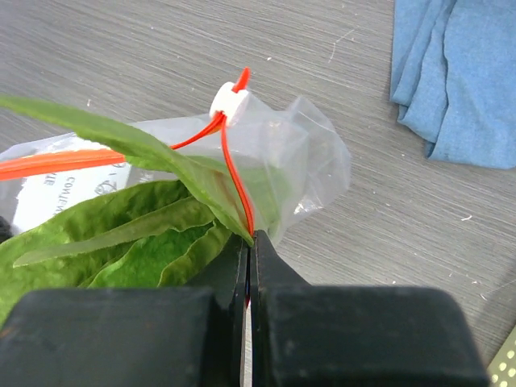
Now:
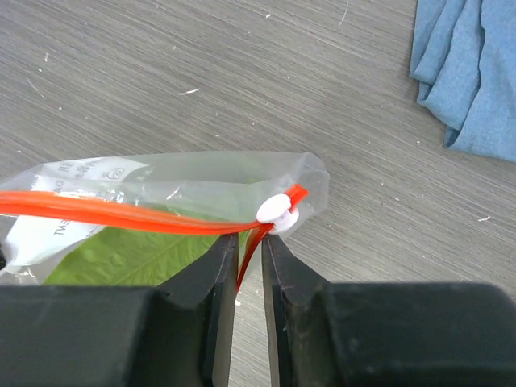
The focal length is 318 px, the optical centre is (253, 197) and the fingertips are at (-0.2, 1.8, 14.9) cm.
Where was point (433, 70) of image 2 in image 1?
[408, 94]
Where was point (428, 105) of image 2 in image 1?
[406, 123]
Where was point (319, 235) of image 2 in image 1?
[322, 239]
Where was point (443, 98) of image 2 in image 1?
[418, 117]
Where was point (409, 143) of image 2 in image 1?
[395, 156]
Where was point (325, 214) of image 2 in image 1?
[326, 220]
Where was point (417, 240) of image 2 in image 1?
[408, 240]
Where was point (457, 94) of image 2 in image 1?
[429, 113]
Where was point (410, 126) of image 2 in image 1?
[395, 142]
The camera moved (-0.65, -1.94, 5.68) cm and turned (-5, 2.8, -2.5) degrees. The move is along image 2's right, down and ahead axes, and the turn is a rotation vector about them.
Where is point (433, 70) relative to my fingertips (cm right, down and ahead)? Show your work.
Match in image 1: (408, 94)
Lens distortion: small
With the camera's turn undone = (408, 94) rotated by (5, -2.8, 2.5) degrees = (399, 72)
Shift in x = 399 − 433 = -34 px
Pixels from centre = 399 − 253 = 146 px
Depth = (focal length × move right − pixels from centre × move ahead) ÷ shift = (318 × (-0.65) − 146 × 5.68) ÷ (-34) = (-206.7 − 829.28) ÷ (-34) = -1035.98 ÷ (-34) = 30.5 cm
Right of the camera ≈ 17.4 cm
Down from the camera ≈ -12.4 cm
Offset = (right, down, depth) − fingertips = (17.4, -12.4, 30.5) − (-0.2, 1.8, 14.9) = (17.6, -14.2, 15.6) cm
Would the fingertips close on that exact spot? no
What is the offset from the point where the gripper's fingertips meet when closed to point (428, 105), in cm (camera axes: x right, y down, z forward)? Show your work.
Match in image 1: (406, 123)
Lens distortion: small
With the camera's turn undone = (406, 123) rotated by (5, -2.8, 2.5) degrees = (394, 102)
Shift in x = 394 − 428 = -34 px
Pixels from centre = 394 − 253 = 141 px
Depth = (focal length × move right − pixels from centre × move ahead) ÷ shift = (318 × (-0.65) − 141 × 5.68) ÷ (-34) = (-206.7 − 800.88) ÷ (-34) = -1007.58 ÷ (-34) = 29.6 cm
Right of the camera ≈ 16.4 cm
Down from the camera ≈ -8.7 cm
Offset = (right, down, depth) − fingertips = (16.4, -8.7, 29.6) − (-0.2, 1.8, 14.9) = (16.6, -10.5, 14.7) cm
Would the fingertips close on that exact spot? no
